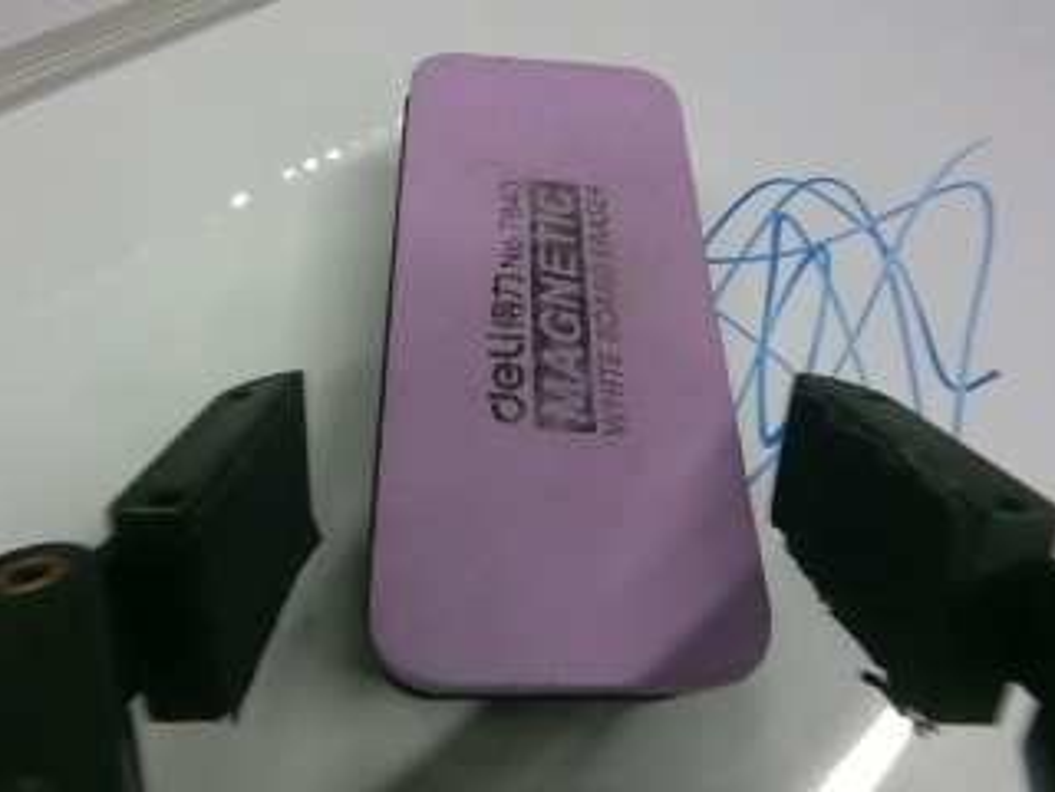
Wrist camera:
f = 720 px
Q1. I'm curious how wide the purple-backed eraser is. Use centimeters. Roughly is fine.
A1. Around 4 cm.

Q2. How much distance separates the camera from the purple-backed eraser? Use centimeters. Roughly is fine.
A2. Around 8 cm.

